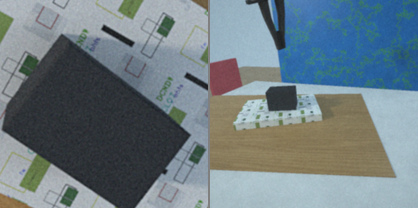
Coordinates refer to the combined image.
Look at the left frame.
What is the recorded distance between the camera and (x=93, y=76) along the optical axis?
21.9cm

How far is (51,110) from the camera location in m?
0.220

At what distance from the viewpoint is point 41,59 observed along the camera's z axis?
10.44 inches

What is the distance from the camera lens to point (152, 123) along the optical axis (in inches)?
8.97

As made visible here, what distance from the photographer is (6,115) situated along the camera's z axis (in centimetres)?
23.6

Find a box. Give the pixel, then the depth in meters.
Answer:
(93, 125), 0.224 meters

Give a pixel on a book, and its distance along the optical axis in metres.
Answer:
[1,25], 0.261 metres

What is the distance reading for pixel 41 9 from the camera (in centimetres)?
26.2
